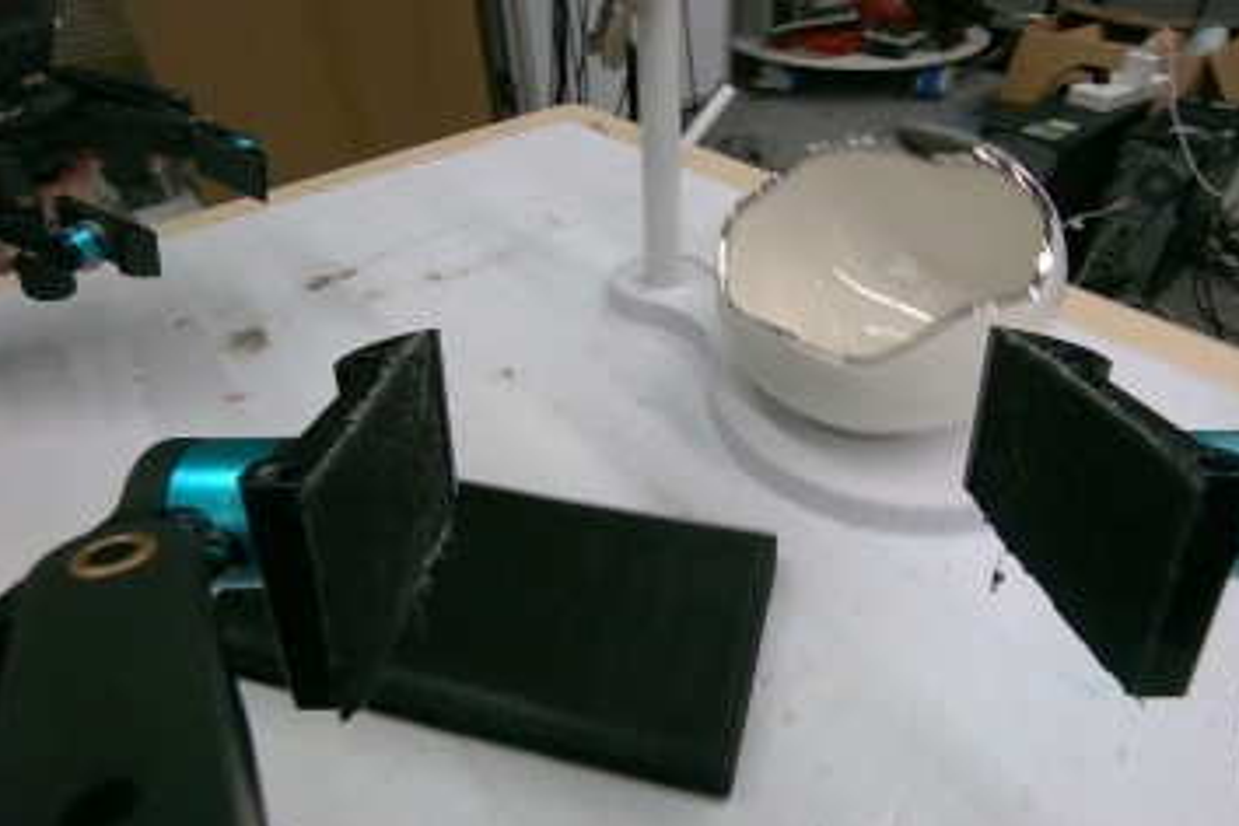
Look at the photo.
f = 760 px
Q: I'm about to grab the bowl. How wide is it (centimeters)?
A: 12.6
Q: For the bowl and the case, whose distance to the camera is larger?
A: bowl
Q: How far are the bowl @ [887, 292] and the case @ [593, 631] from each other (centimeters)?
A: 20.7
